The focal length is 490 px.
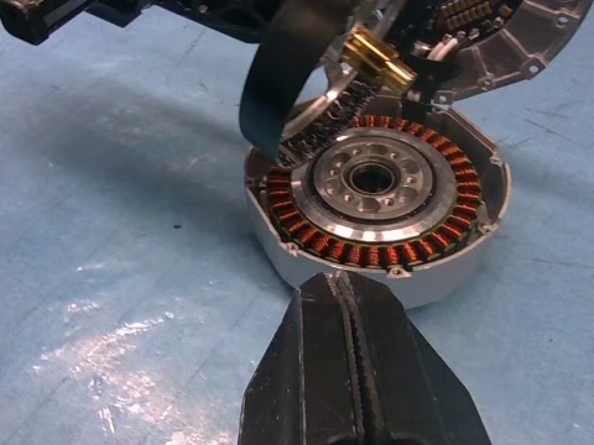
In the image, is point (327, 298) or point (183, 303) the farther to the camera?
point (183, 303)

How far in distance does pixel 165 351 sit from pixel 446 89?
14.6cm

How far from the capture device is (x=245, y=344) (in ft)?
0.56

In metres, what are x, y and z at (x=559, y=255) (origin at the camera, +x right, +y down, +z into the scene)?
(0.102, 0.013, 0.193)

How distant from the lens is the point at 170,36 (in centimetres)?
29.8

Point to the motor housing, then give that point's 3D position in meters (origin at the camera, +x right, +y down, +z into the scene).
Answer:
(383,200), at (0.031, -0.008, 0.176)

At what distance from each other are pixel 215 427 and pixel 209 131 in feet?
0.47

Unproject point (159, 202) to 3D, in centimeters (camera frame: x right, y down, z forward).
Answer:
(-6.1, -0.9, 21.2)

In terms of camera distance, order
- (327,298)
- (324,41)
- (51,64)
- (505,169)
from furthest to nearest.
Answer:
(51,64)
(505,169)
(324,41)
(327,298)

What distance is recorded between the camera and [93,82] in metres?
0.27

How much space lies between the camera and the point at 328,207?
0.575 ft

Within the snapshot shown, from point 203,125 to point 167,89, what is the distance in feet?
0.13

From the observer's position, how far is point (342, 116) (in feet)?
0.48

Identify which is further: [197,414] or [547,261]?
[547,261]

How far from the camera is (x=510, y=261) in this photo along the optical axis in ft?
0.63

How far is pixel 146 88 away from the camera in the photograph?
26.5cm

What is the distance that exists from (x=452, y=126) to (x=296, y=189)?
70mm

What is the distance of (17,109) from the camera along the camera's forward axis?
255 mm
